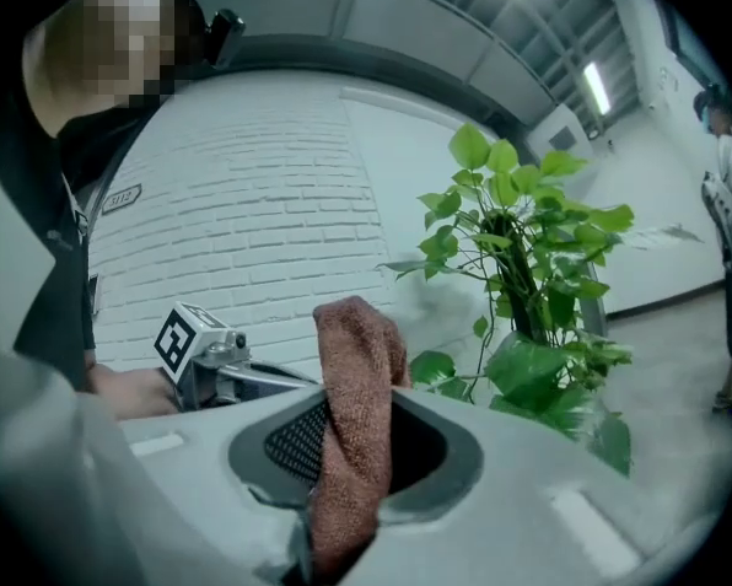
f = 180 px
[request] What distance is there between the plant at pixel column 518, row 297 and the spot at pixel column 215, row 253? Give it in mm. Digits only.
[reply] 914
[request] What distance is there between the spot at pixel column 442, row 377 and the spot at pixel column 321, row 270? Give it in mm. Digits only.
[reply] 472
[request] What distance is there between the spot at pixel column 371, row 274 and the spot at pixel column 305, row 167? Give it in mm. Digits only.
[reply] 553
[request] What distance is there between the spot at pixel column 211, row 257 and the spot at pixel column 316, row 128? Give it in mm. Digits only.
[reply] 843
